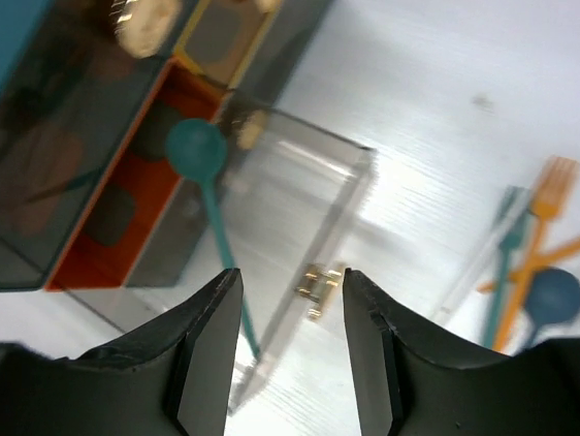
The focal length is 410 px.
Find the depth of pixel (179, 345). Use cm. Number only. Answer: 8
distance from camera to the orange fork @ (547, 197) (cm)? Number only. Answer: 31
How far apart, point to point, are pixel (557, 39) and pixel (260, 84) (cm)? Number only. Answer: 25
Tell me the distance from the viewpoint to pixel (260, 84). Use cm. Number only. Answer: 35
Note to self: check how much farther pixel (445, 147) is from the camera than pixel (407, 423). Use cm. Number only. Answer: 28
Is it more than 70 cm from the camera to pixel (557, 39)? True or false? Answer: False.
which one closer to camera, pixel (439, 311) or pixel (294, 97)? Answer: pixel (439, 311)
